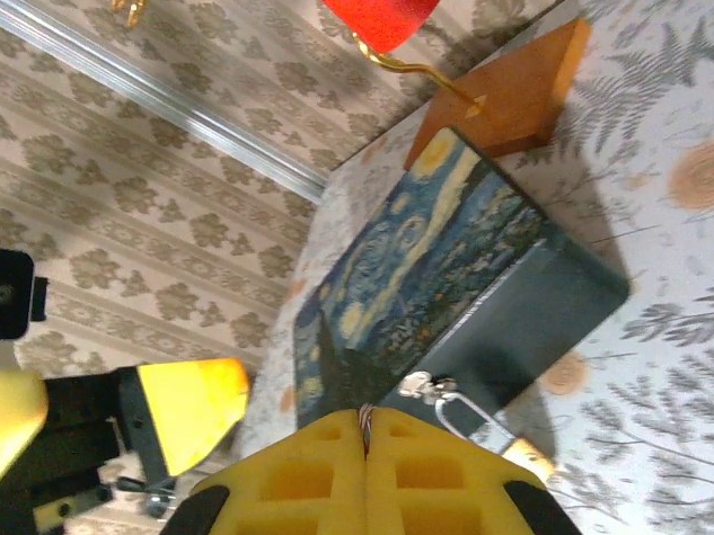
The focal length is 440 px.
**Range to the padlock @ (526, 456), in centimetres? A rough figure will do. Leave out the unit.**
25

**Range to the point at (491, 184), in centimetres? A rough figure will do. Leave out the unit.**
27

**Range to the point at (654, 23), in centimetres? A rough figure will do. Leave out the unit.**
33

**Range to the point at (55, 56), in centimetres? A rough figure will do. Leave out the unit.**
72

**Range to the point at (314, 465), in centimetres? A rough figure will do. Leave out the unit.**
7

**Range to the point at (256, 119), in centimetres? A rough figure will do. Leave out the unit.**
80

